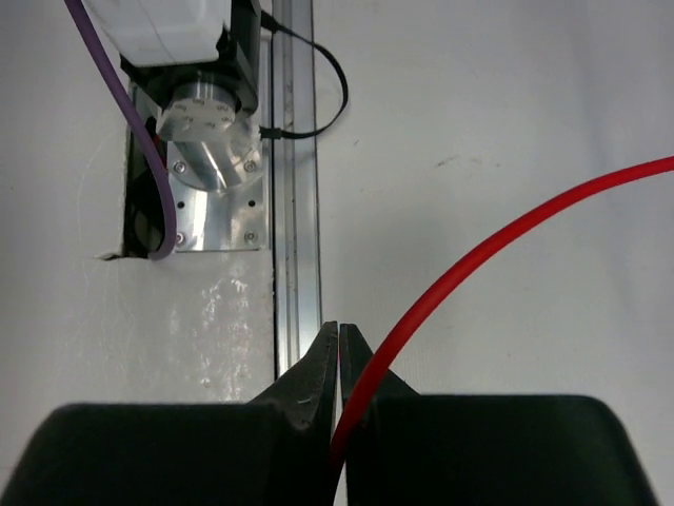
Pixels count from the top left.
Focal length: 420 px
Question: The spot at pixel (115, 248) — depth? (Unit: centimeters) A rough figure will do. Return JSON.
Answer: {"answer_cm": 35}

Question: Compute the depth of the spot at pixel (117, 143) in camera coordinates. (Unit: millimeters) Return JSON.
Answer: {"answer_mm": 359}

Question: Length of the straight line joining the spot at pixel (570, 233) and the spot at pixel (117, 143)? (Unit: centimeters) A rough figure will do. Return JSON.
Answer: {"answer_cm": 42}

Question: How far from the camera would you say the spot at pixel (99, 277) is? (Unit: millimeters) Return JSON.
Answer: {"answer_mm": 342}

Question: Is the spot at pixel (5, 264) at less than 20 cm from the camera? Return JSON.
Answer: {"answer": false}

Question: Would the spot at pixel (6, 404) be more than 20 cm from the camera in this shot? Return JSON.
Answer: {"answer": true}

